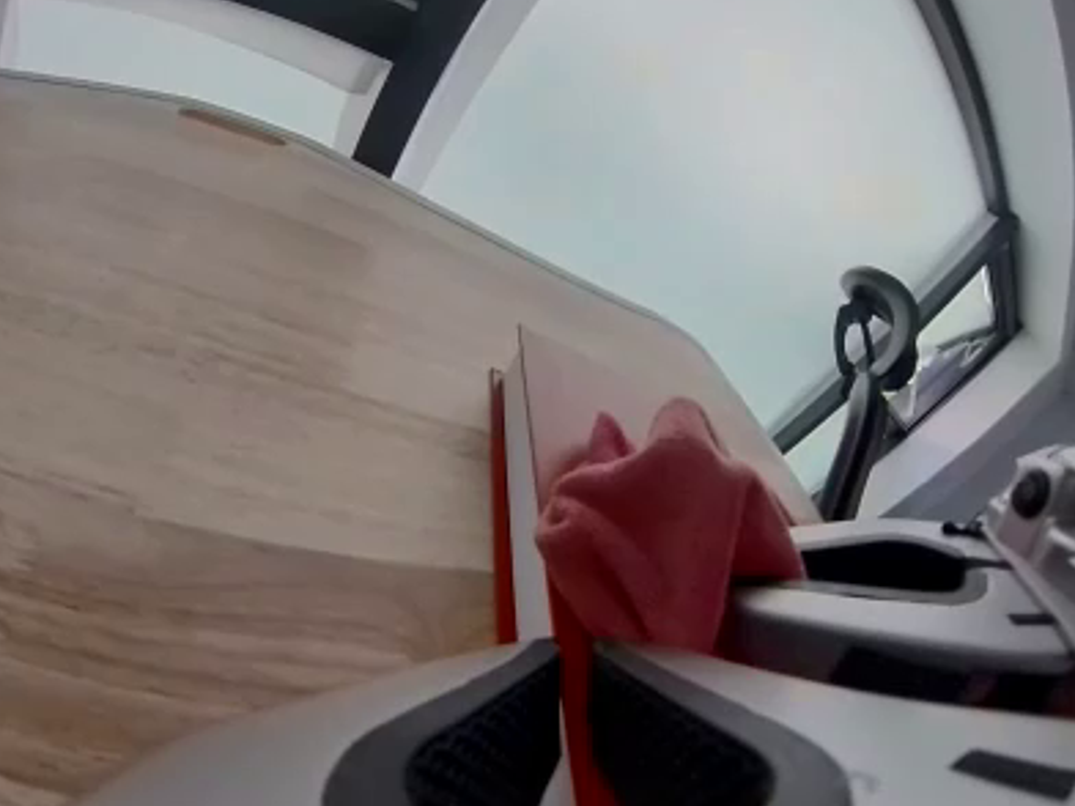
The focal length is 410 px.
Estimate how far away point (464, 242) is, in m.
0.38
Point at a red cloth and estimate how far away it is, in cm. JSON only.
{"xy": [645, 533], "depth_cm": 10.5}
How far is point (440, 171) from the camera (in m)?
0.73
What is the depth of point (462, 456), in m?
0.18
